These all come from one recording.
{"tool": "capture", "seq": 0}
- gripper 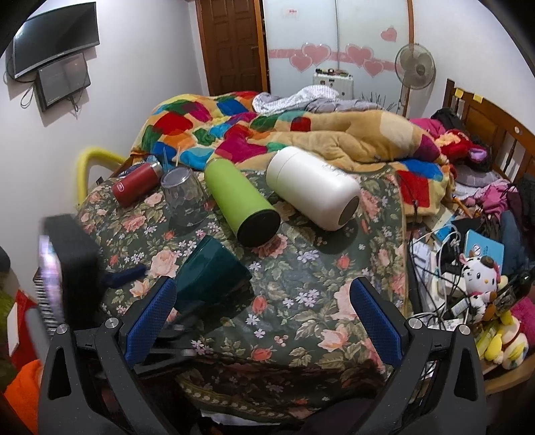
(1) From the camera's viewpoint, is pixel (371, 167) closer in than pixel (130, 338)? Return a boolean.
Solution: False
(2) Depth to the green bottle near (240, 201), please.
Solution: Roughly 27.0cm
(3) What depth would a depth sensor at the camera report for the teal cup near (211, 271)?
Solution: Roughly 19.8cm
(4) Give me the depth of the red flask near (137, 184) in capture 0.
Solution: Roughly 38.3cm
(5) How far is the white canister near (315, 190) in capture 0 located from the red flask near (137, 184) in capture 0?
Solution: Roughly 35.9cm
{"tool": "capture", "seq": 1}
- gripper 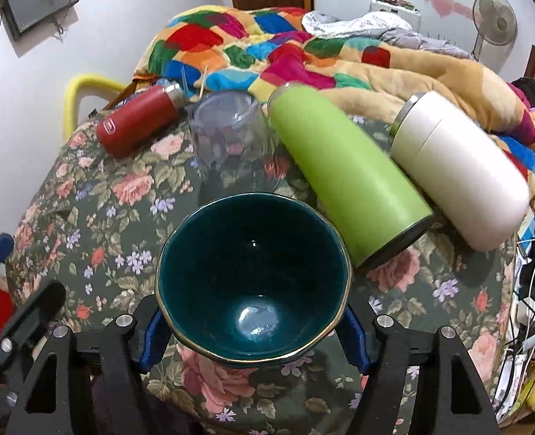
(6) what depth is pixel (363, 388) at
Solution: Roughly 12.5cm
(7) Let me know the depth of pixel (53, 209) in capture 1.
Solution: Roughly 28.7cm
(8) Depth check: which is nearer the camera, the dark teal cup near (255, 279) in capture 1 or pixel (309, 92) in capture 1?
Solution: The dark teal cup near (255, 279) in capture 1
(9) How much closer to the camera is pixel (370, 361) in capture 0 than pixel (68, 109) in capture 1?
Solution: 59.6cm
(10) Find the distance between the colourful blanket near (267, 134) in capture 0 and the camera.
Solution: Roughly 71.3cm
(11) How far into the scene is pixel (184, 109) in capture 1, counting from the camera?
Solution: Roughly 29.0cm
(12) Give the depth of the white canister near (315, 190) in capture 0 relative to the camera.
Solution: Roughly 25.7cm
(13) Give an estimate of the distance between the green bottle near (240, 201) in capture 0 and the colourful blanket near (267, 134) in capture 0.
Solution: Roughly 53.3cm
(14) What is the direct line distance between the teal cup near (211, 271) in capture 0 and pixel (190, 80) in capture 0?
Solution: Roughly 278.3cm
